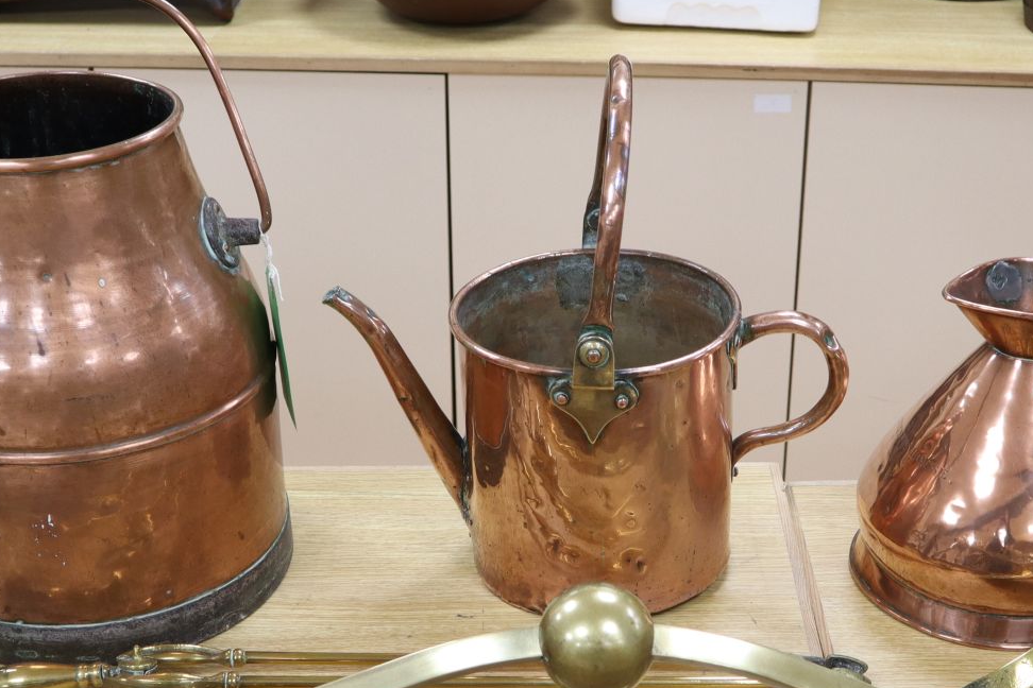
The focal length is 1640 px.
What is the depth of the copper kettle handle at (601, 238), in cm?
93.6
